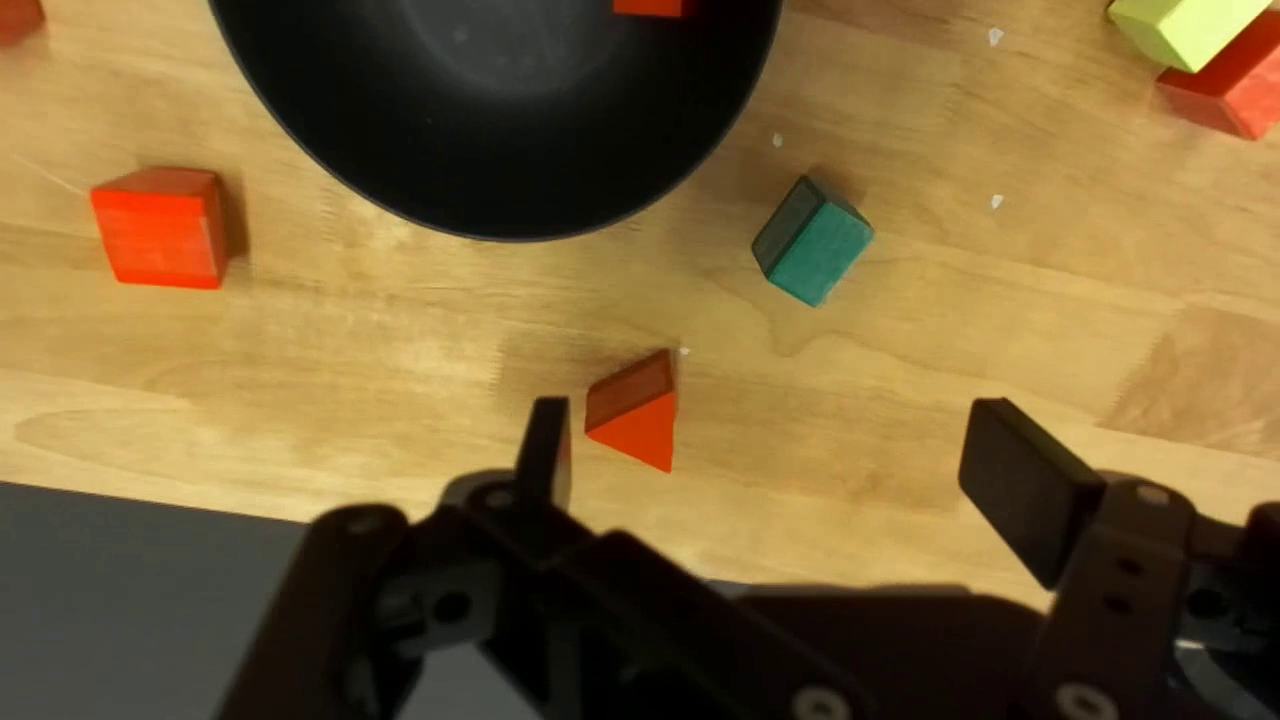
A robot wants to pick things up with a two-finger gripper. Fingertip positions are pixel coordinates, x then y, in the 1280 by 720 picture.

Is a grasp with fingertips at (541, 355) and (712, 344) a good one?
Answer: No

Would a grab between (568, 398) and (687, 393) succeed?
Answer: Yes

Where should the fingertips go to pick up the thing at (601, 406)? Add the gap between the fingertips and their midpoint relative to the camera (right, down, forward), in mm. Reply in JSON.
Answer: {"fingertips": [[565, 401], [690, 394]], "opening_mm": 60, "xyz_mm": [-7, 17, 355]}

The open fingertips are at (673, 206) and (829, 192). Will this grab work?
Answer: No

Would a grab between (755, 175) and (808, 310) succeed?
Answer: Yes

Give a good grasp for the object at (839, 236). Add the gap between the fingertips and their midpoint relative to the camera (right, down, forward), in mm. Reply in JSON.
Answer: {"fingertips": [[726, 234], [878, 227]], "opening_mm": 67, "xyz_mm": [69, -58, 319]}

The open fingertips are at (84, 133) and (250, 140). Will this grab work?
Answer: No

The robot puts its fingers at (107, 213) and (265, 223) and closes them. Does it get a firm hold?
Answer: Yes

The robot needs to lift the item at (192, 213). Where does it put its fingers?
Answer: [[78, 172], [287, 253]]

